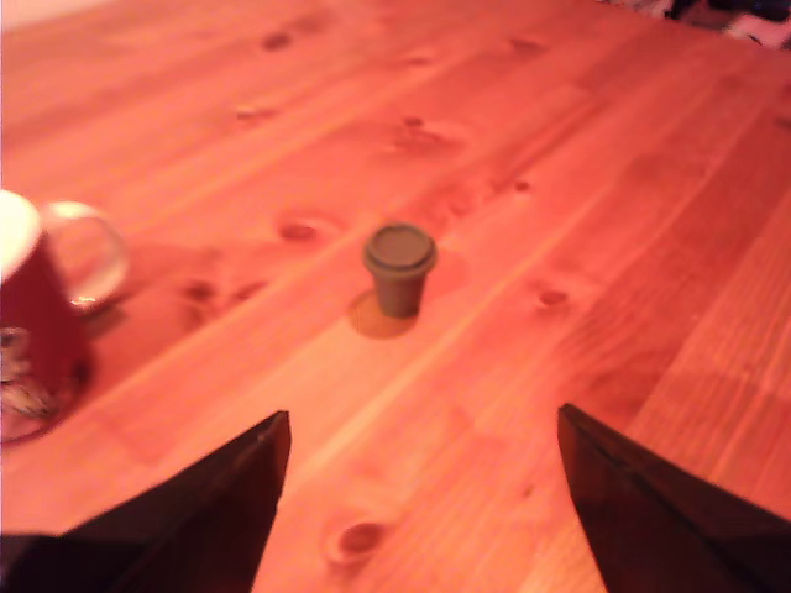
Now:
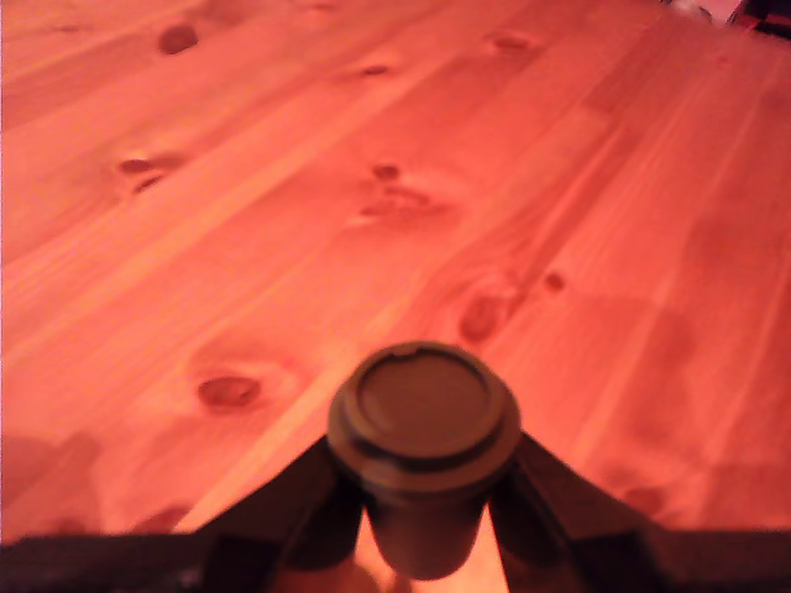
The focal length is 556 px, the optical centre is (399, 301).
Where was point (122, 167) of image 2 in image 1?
[236, 115]
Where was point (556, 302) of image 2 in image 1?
[520, 196]
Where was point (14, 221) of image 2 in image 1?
[168, 143]
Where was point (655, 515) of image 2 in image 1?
[557, 304]
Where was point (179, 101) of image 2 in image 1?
[274, 79]
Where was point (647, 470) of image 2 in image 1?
[560, 284]
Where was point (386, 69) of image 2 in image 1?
[424, 60]
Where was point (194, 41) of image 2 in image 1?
[288, 42]
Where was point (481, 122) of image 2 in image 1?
[489, 93]
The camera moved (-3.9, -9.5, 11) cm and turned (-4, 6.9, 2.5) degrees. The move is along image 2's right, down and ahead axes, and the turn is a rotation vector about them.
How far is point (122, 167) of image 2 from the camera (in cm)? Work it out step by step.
In image 1: (236, 115)
Lens distortion: small
Corrected for the turn = (236, 115) rotated by (4, -6.9, -2.5) degrees = (145, 70)
Shift in y = 70 − 167 = -97 px
Pixels from centre = 70 − 301 = -231 px
Depth = (focal length × move down − pixels from centre × move ahead) ÷ shift = (556 × (-9.5) − (-231) × 11) ÷ (-97) = (-5282 − (-2541)) ÷ (-97) = -2741 ÷ (-97) = 28.3 cm
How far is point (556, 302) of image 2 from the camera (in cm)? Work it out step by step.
In image 1: (520, 196)
Lens distortion: small
Corrected for the turn = (520, 196) rotated by (4, -6.9, -2.5) degrees = (447, 154)
Shift in y = 154 − 302 = -148 px
Pixels from centre = 154 − 301 = -147 px
Depth = (focal length × move down − pixels from centre × move ahead) ÷ shift = (556 × (-9.5) − (-147) × 11) ÷ (-148) = (-5282 − (-1617)) ÷ (-148) = -3665 ÷ (-148) = 24.8 cm
